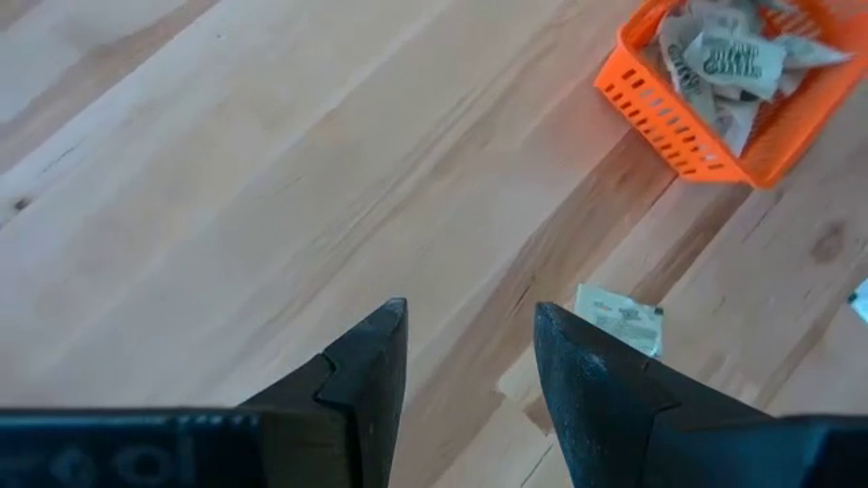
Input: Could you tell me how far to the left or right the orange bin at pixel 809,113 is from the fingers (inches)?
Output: 7.6 in right
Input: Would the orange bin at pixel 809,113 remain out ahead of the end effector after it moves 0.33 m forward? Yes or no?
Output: No
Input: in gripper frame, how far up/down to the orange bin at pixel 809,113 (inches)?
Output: 1.7 in up
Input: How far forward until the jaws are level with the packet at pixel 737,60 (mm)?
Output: 170 mm
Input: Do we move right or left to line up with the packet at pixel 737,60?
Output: Right
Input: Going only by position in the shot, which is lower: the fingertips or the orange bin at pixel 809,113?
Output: The fingertips
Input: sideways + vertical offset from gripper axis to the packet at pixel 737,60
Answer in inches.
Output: 6.2 in right, then 2.8 in up
